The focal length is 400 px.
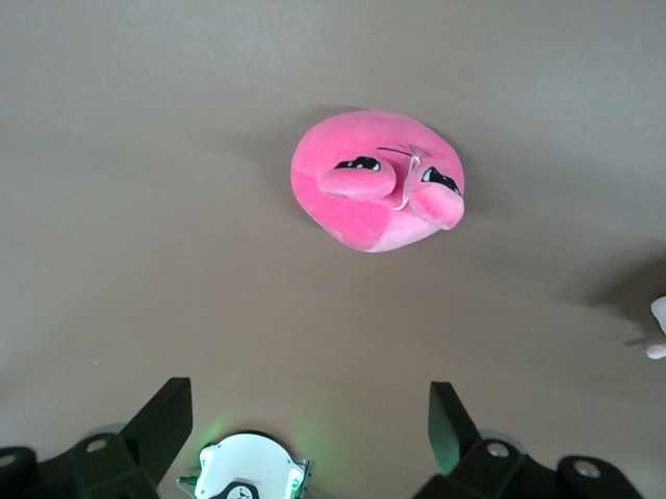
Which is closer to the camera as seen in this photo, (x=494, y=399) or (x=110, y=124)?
(x=110, y=124)

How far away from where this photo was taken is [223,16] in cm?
44.5

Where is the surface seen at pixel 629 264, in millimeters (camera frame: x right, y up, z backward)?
(381, -14, -520)

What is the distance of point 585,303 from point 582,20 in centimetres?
34.6

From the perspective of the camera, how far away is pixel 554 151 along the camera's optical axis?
474 millimetres

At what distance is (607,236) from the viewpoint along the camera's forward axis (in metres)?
0.508

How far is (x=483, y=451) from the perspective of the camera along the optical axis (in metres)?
0.106

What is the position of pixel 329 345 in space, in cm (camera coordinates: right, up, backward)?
(-1.0, -13.7, -60.2)

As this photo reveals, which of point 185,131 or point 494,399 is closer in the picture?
point 185,131

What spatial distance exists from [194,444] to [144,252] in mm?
365

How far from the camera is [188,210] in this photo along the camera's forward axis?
1.762ft

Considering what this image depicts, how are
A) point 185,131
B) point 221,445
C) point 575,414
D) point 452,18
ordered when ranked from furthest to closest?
point 221,445 > point 575,414 > point 185,131 > point 452,18

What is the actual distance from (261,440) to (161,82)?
56.2 centimetres

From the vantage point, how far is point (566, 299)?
546 mm

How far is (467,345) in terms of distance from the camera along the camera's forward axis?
0.584 m

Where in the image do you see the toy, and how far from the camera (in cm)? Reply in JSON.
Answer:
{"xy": [377, 179], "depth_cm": 31.6}

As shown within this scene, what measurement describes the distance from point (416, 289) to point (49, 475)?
49.0 centimetres

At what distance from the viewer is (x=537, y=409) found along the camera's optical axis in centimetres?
61.8
